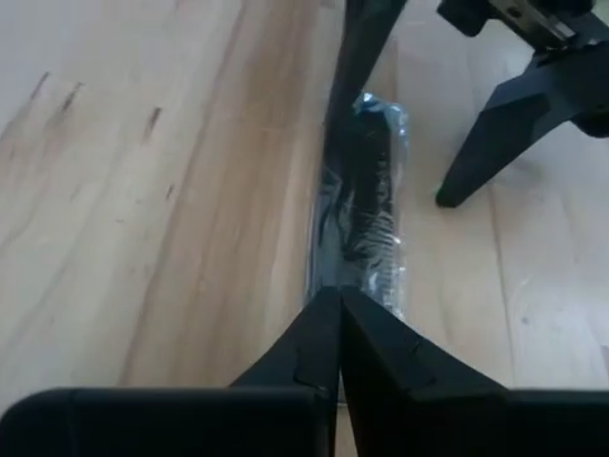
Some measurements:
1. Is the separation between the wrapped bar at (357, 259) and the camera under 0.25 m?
Yes.
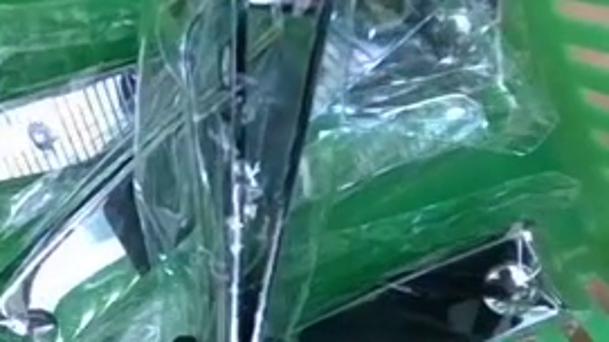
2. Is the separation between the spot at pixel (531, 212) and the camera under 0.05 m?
No.
